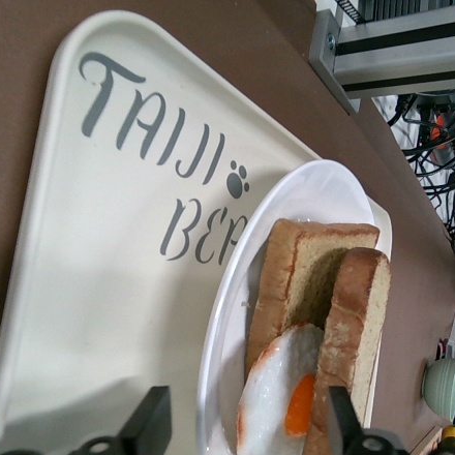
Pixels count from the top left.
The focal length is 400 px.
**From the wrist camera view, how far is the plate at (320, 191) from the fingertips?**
Around 12.9 centimetres.

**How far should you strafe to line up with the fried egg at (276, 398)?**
Right by 1.1 centimetres.

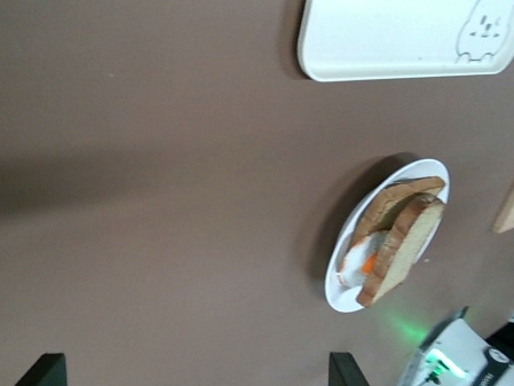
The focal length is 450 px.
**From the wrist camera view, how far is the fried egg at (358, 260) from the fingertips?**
Around 40.9 centimetres.

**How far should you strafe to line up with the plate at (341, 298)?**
Right by 15.7 centimetres.

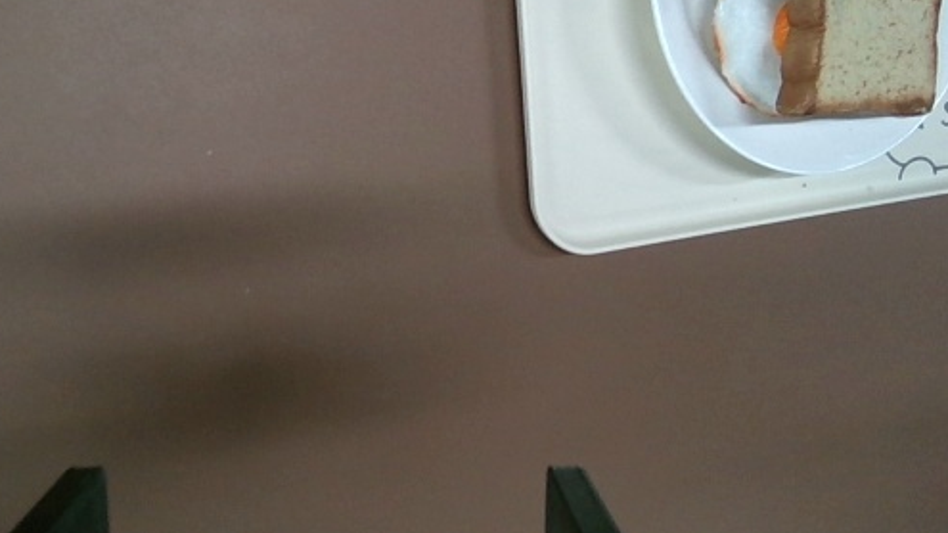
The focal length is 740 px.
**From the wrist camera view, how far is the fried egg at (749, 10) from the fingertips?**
Around 34.4 centimetres.

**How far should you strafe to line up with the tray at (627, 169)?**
Right by 14.9 centimetres.

